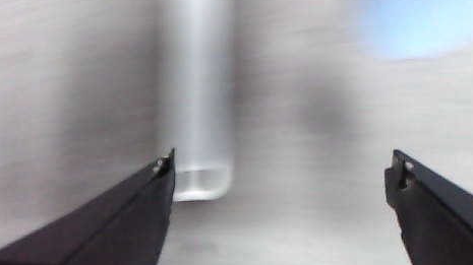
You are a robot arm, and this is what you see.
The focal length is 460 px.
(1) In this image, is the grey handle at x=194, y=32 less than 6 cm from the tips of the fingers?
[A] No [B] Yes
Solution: A
